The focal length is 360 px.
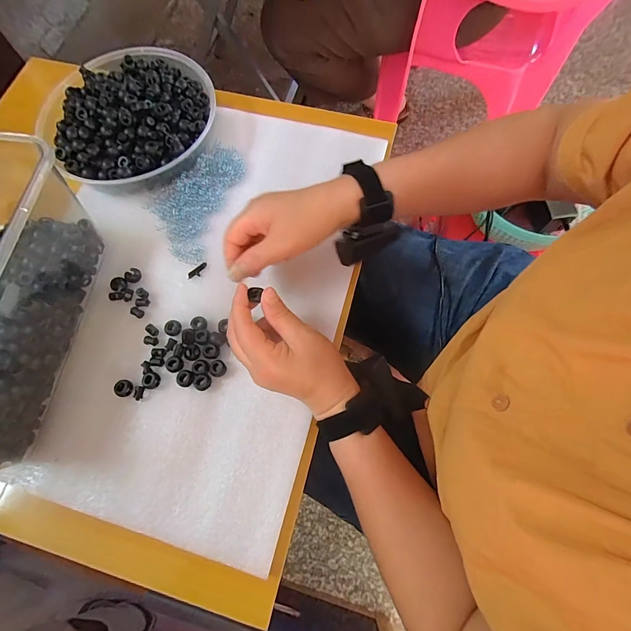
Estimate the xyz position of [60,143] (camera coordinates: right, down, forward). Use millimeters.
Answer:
(-320, -216, 447)

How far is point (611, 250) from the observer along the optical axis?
0.799 ft

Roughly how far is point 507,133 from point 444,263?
171mm

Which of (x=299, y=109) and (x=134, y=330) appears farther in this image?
(x=299, y=109)

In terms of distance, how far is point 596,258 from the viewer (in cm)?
25.0

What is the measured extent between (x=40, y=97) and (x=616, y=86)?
1.455 m

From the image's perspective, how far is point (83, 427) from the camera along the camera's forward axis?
370mm

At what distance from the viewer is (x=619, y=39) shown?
1.110 metres

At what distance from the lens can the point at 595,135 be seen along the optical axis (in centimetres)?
28.7

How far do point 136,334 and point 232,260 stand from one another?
14.3cm

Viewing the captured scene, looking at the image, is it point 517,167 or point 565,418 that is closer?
point 565,418

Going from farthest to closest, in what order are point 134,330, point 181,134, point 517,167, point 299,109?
point 299,109, point 181,134, point 134,330, point 517,167

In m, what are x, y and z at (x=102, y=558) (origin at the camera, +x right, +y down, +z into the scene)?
(-0.204, 0.232, 0.340)

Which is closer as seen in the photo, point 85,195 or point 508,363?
point 508,363

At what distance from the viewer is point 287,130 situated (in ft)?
1.594

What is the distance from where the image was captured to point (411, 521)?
31.0 cm

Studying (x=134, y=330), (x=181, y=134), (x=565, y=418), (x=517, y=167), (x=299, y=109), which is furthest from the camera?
(x=299, y=109)

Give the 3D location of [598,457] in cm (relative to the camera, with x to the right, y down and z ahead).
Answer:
(16.3, 8.2, 20.5)

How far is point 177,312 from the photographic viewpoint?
1.337 feet

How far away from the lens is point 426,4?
2.107 feet

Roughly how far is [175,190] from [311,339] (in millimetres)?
278

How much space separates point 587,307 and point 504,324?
5.5cm

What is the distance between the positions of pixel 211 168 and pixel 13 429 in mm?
352
